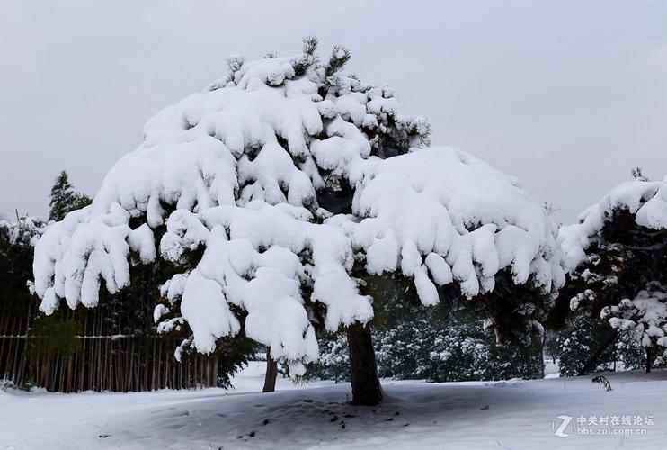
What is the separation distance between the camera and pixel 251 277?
5.05m

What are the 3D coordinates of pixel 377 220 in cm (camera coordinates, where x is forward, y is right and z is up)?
(546, 41, 5)

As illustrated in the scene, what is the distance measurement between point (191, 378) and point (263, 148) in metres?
8.77

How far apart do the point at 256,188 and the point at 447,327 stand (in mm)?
13803

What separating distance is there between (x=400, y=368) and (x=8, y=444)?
689 inches

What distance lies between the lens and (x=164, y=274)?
8.14 metres

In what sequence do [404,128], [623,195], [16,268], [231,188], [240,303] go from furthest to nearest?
[16,268], [623,195], [404,128], [231,188], [240,303]

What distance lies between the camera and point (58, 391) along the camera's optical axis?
38.4ft

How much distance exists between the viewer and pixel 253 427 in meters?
6.29

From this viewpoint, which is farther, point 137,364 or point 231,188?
point 137,364

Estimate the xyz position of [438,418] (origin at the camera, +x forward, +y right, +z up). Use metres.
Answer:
(5.97, 1.06, -1.97)

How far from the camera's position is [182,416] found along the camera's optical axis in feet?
23.0

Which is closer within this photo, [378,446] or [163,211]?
[378,446]

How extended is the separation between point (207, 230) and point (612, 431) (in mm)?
3790

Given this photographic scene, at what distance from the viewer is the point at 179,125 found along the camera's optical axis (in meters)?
6.82

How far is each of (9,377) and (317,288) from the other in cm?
911

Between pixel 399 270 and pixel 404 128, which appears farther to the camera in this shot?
pixel 404 128

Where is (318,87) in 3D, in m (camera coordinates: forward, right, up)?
(7.31, -0.18, 1.70)

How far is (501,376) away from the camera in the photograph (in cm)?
1781

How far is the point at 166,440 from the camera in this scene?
5.89 meters

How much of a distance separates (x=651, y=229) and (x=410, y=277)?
19.5 feet

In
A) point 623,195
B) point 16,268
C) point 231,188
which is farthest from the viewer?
point 16,268

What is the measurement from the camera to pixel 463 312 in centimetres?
778
